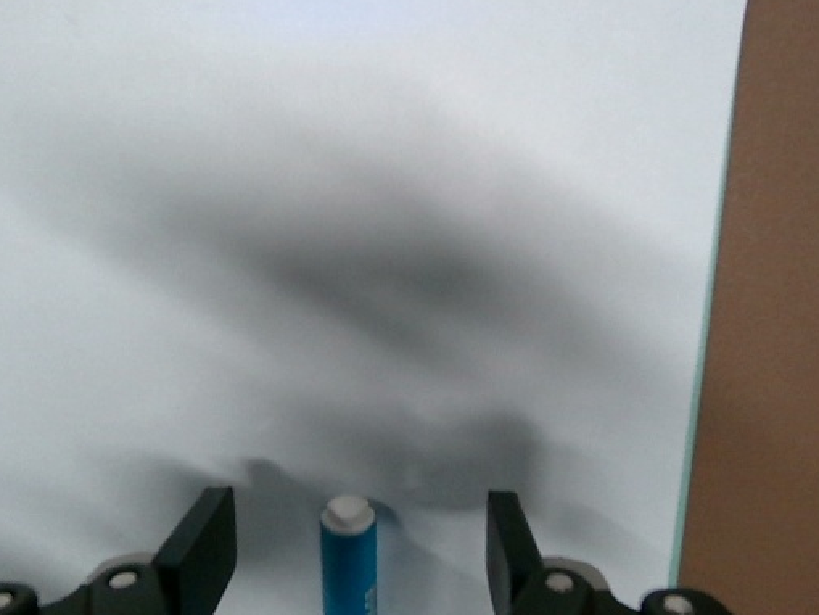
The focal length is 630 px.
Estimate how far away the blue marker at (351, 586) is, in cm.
17.3
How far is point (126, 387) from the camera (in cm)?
17.7
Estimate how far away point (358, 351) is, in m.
0.17
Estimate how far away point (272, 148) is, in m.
0.16
